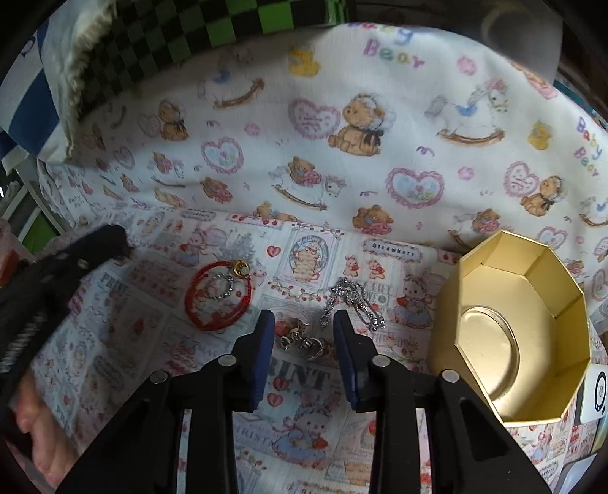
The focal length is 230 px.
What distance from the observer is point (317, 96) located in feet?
0.321

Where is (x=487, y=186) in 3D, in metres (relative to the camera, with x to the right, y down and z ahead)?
(0.110, -0.042, 0.103)

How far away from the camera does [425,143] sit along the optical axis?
0.101m

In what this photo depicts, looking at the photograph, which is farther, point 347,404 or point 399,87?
point 347,404

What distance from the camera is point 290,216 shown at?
183mm

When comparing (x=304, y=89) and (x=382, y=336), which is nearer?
(x=304, y=89)

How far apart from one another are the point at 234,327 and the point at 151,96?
17.3 cm

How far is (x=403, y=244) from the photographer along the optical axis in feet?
0.525

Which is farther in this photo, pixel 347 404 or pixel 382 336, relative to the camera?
pixel 382 336

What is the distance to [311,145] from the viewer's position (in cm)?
12.4

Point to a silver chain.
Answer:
[351, 300]

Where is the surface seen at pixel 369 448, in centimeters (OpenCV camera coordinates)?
(3.4, 10.0, 8.7)

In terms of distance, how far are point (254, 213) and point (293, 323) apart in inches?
4.00

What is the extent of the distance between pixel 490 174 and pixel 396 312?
10.3cm

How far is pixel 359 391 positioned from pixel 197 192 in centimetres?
19.6

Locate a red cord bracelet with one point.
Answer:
(218, 296)

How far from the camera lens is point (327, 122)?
10.9 cm

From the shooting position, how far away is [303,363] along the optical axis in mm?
121

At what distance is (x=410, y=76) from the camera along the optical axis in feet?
0.244

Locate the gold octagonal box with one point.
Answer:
(512, 330)
